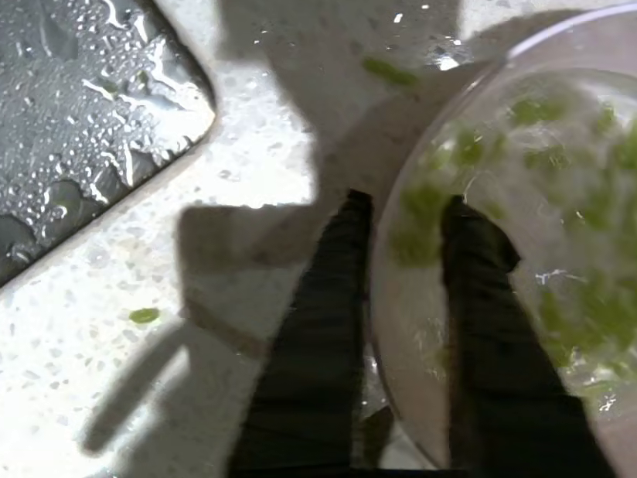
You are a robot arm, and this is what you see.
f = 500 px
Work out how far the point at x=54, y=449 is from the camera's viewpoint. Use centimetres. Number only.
17.5
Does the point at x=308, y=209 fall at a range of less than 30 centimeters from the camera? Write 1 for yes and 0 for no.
1
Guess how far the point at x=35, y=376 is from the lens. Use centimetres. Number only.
17.0
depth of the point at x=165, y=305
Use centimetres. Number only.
16.9
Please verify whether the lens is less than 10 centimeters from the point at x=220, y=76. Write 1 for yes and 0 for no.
0
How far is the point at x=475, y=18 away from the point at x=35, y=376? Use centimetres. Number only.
18.4
